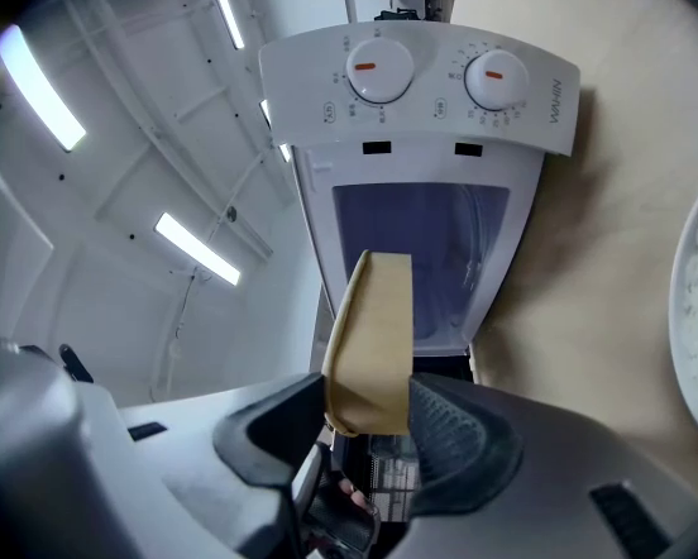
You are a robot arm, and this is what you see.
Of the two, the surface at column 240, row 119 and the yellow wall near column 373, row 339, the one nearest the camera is the yellow wall near column 373, row 339.
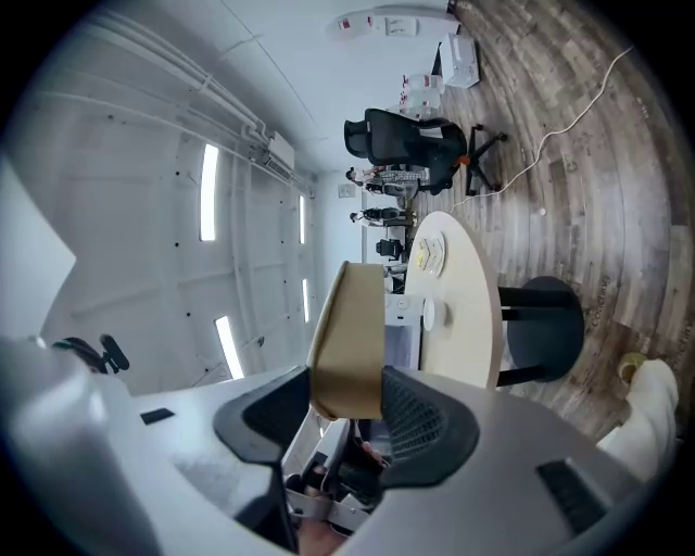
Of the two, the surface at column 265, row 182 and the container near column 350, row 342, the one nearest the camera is the container near column 350, row 342.
